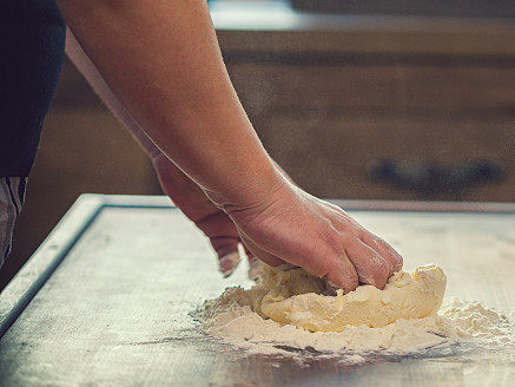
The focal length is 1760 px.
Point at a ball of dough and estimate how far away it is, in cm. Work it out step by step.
Pixel: (348, 306)
Opposite edges: (253, 301), (442, 296)
Size in pixels = sqrt((442 - 253)^2 + (301 - 296)^2) = 189 px
Real size: about 14.4 cm
Distance from the camera = focal length * real size / size in pixels = 1760 * 14.4 / 189 = 134.1 cm
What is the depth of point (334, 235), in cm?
132.8
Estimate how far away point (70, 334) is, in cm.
130.9
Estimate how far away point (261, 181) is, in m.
1.277
